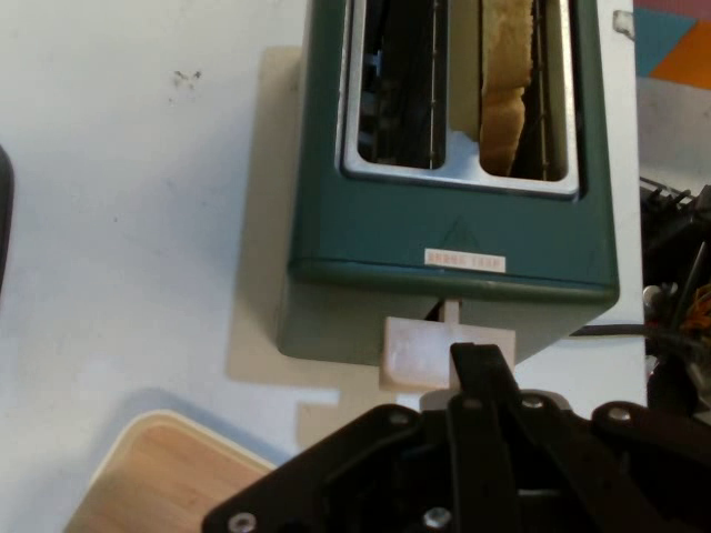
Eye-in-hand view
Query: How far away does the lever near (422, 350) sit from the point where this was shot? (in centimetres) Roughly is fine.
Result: approx. 25 cm
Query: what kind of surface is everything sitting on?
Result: a white tabletop with a few marks
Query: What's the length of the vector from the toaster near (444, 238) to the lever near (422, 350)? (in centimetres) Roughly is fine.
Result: approx. 4 cm
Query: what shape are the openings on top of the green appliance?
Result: long, narrow rectangles with rounded corners
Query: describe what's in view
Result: A dark green two-slot toaster sits on a white surface with a slice of bread in its right slot. A black gripper is at the toaster's pale lever, and part of a light wood-coloured tray or board shows at the bottom left. Cables and dark hardware are visible at the right edge.
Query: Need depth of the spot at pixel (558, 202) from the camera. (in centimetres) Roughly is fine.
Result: approx. 26 cm
